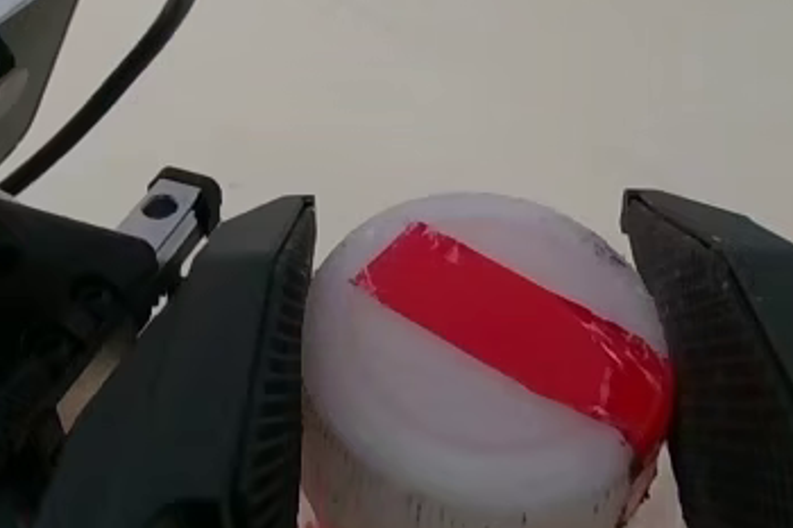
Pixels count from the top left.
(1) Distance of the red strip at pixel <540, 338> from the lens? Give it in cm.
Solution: 8.5 cm
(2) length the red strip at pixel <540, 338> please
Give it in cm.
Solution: 3.1 cm
